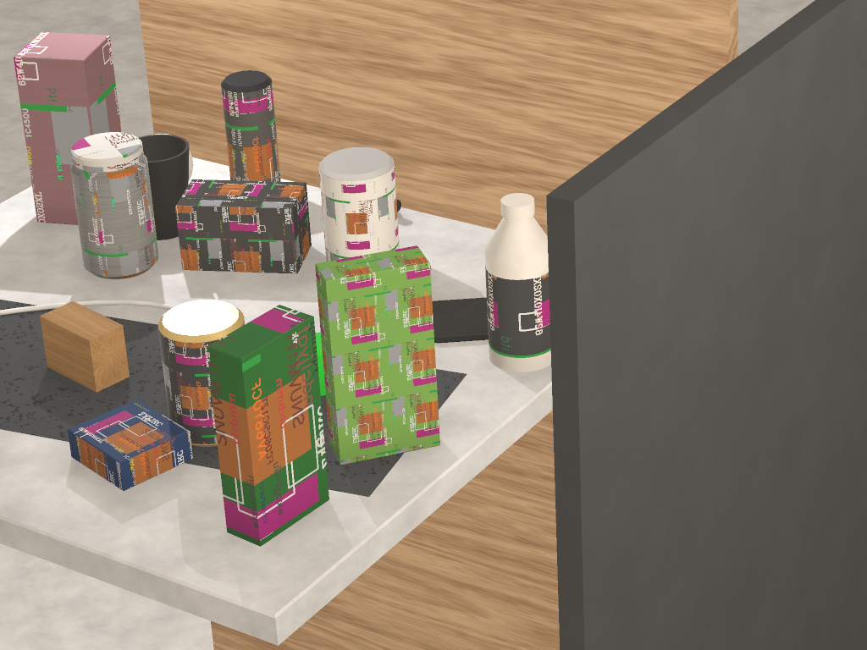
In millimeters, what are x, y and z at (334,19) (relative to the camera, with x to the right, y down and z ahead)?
(-106, -326, 2457)

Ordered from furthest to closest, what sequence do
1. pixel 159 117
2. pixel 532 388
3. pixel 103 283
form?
pixel 159 117 → pixel 103 283 → pixel 532 388

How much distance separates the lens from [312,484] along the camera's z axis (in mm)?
1889

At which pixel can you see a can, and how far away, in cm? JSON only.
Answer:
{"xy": [358, 202], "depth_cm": 223.5}

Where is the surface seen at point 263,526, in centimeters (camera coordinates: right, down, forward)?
(-13.7, 16.3, 185.2)

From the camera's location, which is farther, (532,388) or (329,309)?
(532,388)

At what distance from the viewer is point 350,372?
1.923m

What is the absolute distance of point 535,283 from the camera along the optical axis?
2.049 metres

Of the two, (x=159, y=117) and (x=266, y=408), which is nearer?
(x=266, y=408)

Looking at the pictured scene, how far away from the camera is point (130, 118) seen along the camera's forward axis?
4834mm

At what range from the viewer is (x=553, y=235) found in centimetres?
144.4

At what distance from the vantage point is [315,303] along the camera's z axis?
2.230 m

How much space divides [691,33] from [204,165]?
23.81 inches

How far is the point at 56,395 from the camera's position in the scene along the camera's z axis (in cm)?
209.3

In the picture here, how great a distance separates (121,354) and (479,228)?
438 mm

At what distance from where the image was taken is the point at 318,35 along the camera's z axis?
2479 mm

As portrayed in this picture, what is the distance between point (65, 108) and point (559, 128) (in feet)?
1.656

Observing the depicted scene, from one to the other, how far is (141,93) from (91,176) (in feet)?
9.015
